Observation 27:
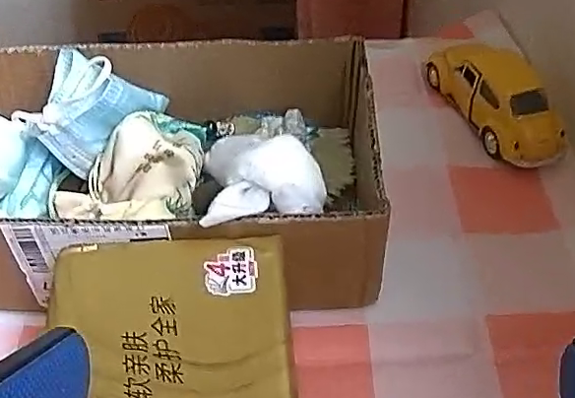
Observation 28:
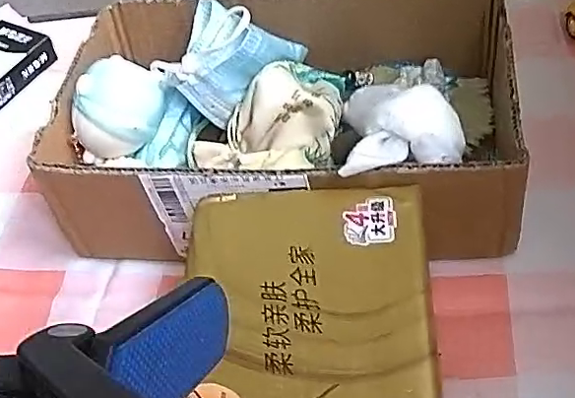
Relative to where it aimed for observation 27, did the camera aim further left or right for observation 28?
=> Left.
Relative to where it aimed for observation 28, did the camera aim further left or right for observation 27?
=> Right.
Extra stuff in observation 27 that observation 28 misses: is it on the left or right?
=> Right.
